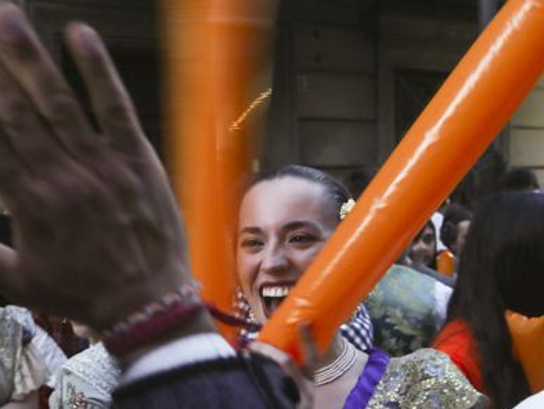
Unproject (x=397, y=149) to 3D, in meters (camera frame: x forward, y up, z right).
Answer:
(1.36, 0.08, 0.19)

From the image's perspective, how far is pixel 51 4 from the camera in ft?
27.8

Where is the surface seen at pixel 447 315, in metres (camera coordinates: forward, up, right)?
(3.16, -0.41, 0.63)

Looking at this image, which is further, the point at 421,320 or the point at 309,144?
the point at 309,144

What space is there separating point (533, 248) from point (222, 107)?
2.11 metres

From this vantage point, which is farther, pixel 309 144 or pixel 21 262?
pixel 309 144

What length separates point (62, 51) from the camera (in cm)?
839

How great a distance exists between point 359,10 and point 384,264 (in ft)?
33.5

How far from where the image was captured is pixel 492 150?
19.8ft

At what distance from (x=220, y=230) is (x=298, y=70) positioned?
940 cm

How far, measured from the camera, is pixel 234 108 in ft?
3.86

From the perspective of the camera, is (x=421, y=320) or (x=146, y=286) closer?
(x=146, y=286)

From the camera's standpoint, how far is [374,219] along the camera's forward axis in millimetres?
1257

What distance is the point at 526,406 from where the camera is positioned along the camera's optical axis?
4.24 feet

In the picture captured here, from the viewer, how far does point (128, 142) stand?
2.63 feet

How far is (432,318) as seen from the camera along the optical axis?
11.7ft

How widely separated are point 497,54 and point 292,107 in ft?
30.3

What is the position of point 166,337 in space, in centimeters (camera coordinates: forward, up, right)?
(81, -13, -10)

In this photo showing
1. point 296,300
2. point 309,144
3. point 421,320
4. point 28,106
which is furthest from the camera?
point 309,144

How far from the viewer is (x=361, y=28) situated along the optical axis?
11219 mm

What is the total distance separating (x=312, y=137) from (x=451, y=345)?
26.1ft

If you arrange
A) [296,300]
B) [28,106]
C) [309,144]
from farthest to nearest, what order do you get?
1. [309,144]
2. [296,300]
3. [28,106]

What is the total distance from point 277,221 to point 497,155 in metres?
4.57
